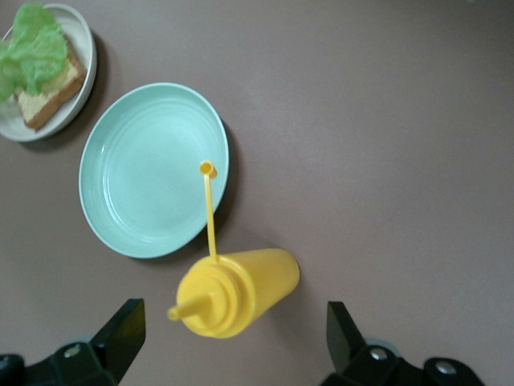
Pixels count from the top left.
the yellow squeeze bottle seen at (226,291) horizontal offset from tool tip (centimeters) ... left 0.7
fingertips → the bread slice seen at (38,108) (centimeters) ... 43.1
